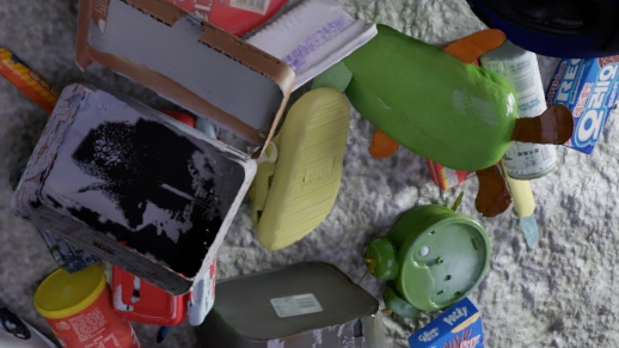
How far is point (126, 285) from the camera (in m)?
1.00
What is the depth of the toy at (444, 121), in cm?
108.5
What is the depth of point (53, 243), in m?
1.00
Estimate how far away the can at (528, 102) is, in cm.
118.1
